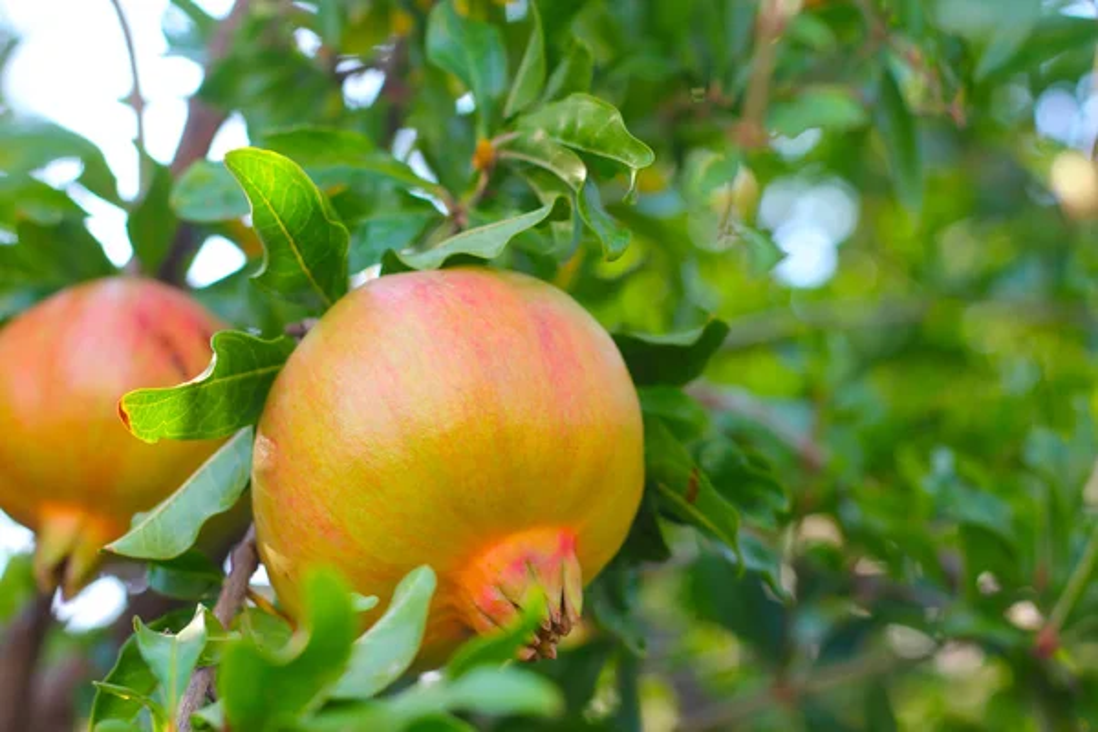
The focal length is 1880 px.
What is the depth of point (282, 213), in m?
0.434
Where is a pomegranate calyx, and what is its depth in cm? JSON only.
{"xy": [526, 588], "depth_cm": 40.4}
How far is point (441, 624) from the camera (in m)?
0.424
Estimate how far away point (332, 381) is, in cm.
40.5
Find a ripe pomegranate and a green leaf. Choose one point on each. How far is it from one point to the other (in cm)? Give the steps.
Ripe pomegranate: at (451, 451), depth ≈ 39.1 cm
Green leaf: at (211, 392), depth ≈ 42.2 cm
Offset across the image ≈ 5.7 cm
Depth offset = 42.2 − 39.1 = 3.1 cm
Total distance = √(offset across the image² + depth offset²) = √(5.7² + 3.1²) = 6.5 cm
